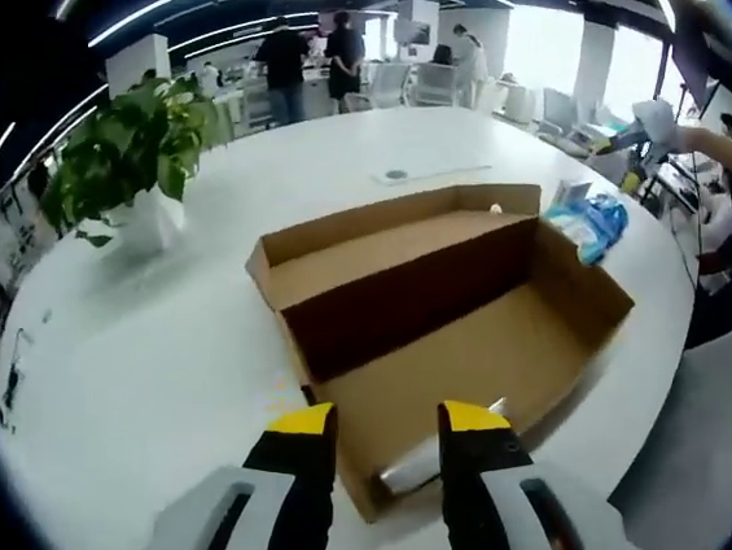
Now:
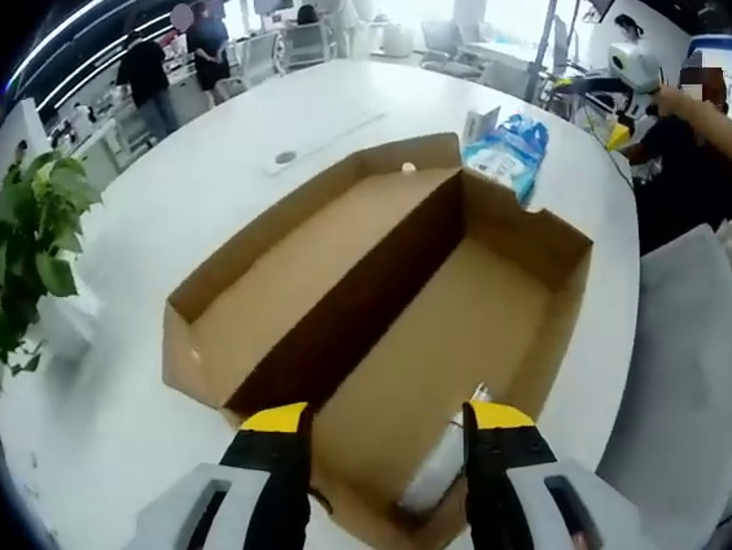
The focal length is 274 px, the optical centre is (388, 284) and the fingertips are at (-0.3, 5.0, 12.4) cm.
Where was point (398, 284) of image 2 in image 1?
[456, 295]
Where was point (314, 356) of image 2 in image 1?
[364, 319]
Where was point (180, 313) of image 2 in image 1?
[267, 253]
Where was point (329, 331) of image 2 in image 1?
[386, 303]
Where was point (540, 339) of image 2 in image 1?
[564, 380]
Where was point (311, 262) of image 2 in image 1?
[395, 247]
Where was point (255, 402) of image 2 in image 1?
[304, 330]
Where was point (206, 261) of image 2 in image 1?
[313, 220]
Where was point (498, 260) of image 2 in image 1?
[547, 309]
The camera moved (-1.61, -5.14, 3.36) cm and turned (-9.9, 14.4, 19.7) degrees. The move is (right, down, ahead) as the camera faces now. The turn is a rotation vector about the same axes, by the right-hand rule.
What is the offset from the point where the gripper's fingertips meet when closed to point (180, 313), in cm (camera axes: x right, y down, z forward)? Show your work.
Match in image 1: (267, 253)
Lens distortion: too large to triangulate
Estimated depth ≈ 22.0 cm
Right of the camera ≈ -21.2 cm
Down from the camera ≈ 2.9 cm
Offset = (right, down, depth) - fingertips = (-21.2, 2.9, 22.0) - (-0.3, 5.0, 12.4) = (-20.9, -2.1, 9.6) cm
Between the fingers? no
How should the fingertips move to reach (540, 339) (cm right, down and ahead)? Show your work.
Match in image 1: (564, 380)
Lens distortion: noticeable, but triangulation still works here
Without the rotation = (564, 380) rotated by (9.9, -14.4, -19.7) degrees = (487, 278)
Parallax in y = 278 - 339 = -61 px
Pixels from centre = 278 - 284 = -6 px
Depth = (focal length * move down - pixels from centre * move ahead) / parallax = (274 * (-5.14) - (-6) * 3.36) / (-61) = (-1408.36 - (-20.16)) / (-61) = -1388.2 / (-61) = 22.8 cm
Right of the camera ≈ 14.5 cm
Down from the camera ≈ 5.2 cm
Offset = (right, down, depth) - fingertips = (14.5, 5.2, 22.8) - (-0.3, 5.0, 12.4) = (14.8, 0.2, 10.4) cm
Between the fingers? no
